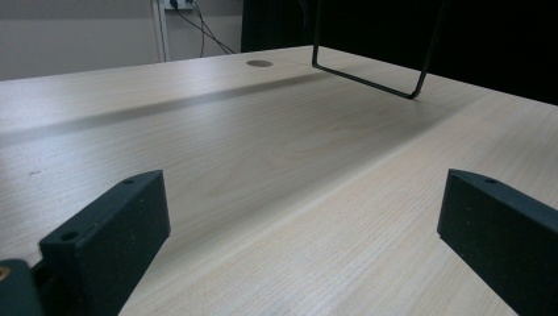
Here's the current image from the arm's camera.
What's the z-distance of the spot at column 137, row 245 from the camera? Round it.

about 3 inches

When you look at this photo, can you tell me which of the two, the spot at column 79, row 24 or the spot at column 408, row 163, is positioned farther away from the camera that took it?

the spot at column 79, row 24

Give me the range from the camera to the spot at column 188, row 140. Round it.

about 12 inches

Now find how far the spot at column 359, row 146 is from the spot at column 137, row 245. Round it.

about 11 inches

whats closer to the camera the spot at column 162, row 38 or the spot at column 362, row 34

the spot at column 362, row 34

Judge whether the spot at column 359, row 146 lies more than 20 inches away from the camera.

nope

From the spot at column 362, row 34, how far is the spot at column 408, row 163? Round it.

about 33 inches

